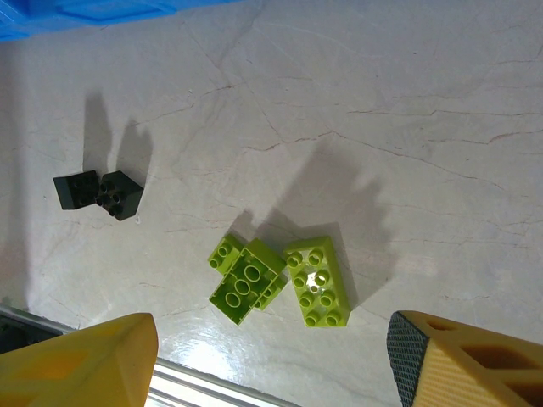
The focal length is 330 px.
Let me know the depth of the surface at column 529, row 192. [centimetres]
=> Looks like 18.6 centimetres.
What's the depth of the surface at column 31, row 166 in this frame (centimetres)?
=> Somewhere near 36.5 centimetres.
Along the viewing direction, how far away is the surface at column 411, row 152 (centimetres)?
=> Around 20.6 centimetres.
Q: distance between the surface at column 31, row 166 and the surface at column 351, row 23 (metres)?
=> About 0.359 metres apart.
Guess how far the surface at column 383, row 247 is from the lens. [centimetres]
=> 23.0 centimetres from the camera.
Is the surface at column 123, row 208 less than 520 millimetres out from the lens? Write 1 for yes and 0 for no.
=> 1
